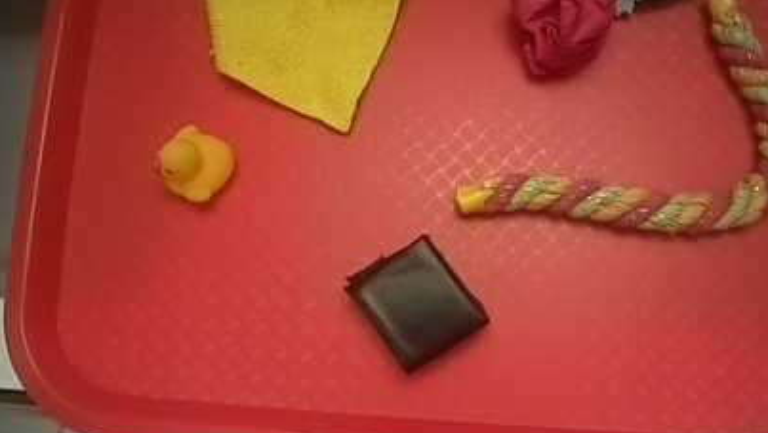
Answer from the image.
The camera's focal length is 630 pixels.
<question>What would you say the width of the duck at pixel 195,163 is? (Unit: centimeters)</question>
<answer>I'd say 3.2 centimeters.</answer>
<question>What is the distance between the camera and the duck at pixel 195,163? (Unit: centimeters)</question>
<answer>Roughly 27.7 centimeters from the viewpoint.</answer>
